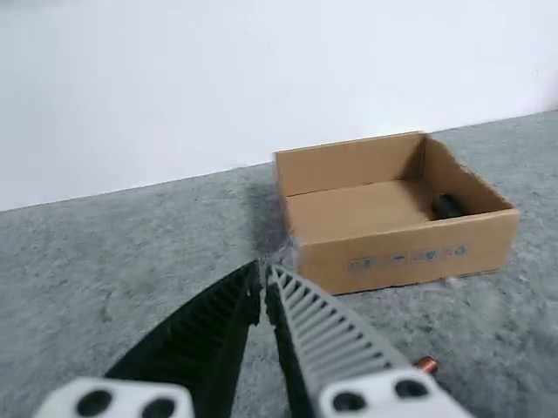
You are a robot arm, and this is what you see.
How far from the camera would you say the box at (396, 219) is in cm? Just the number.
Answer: 35.3
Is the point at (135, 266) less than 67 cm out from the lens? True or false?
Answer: true
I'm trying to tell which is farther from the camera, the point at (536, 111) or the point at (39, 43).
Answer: point at (536, 111)
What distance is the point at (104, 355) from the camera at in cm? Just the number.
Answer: 26.1
